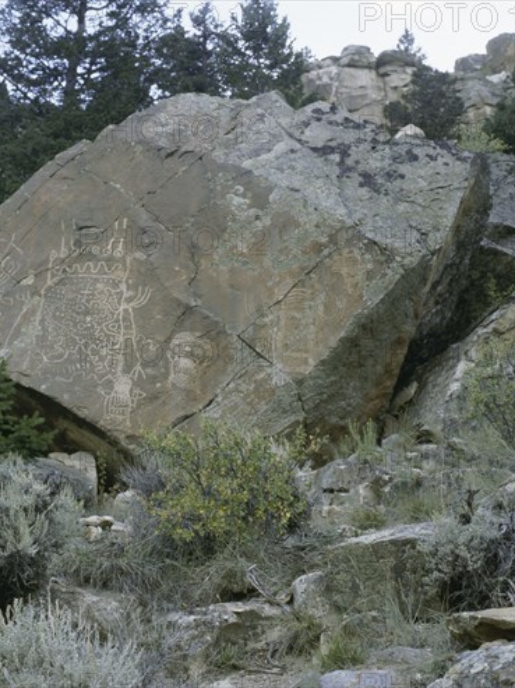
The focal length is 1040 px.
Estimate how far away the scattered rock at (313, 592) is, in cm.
508.6
